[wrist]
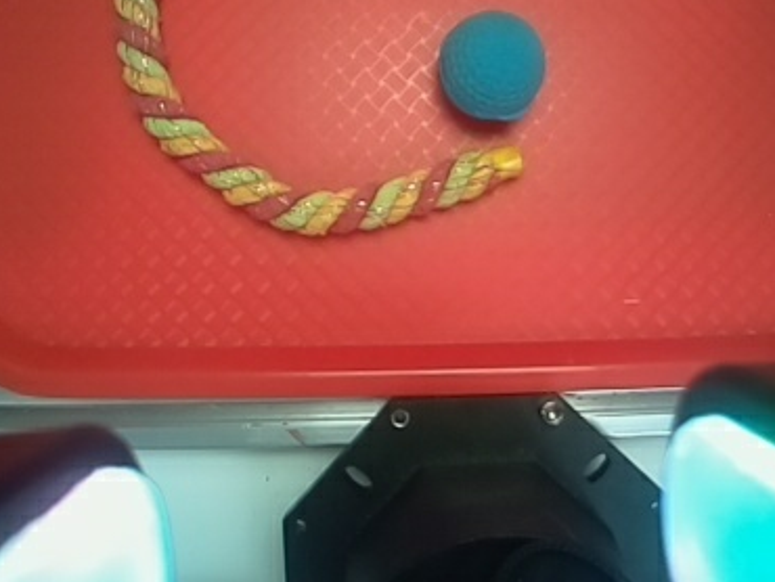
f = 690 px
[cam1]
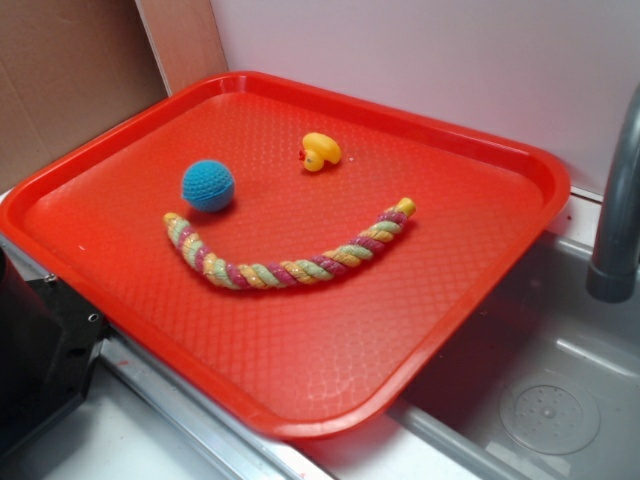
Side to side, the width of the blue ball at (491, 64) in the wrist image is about 4.0 centimetres.
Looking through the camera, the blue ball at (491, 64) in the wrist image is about 25.5 centimetres away.
